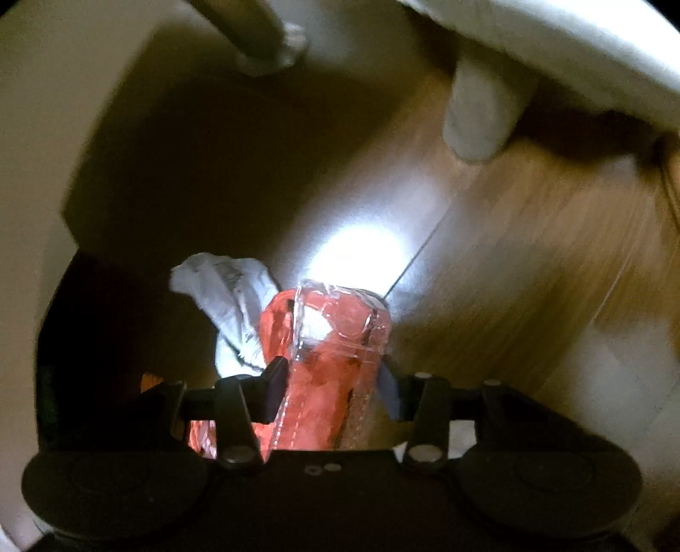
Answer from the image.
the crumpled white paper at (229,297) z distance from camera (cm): 25.0
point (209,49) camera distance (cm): 27.6
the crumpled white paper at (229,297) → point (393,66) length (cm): 24.9
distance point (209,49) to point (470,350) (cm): 42.5
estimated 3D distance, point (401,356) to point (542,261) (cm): 13.5
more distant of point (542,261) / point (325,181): point (325,181)
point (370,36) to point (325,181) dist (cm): 16.0
